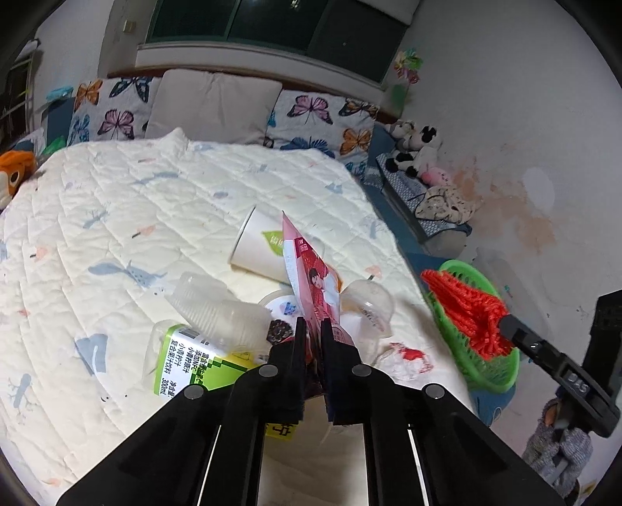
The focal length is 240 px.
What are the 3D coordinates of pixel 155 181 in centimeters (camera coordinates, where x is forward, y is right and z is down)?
(31.2, -25.2, -13.5)

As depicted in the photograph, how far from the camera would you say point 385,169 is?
1281 mm

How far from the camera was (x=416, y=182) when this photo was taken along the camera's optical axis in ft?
3.736

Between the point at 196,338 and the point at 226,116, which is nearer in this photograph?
the point at 196,338

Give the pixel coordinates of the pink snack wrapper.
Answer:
[315,281]

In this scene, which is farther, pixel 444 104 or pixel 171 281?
pixel 444 104

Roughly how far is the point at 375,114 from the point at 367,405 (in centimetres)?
137.1

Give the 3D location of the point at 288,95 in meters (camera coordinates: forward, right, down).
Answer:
(0.920, -0.103, -0.796)

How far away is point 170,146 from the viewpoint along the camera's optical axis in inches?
15.04

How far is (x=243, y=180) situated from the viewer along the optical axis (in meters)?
0.387

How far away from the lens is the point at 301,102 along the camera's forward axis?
3.098ft

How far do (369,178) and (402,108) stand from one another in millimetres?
723

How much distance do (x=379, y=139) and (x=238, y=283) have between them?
134.2cm

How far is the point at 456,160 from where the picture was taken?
1060 millimetres

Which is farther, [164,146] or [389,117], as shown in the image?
[389,117]

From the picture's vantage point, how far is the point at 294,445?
154 mm

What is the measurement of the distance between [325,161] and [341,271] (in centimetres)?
36.1

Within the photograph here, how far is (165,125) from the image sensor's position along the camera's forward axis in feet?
2.619
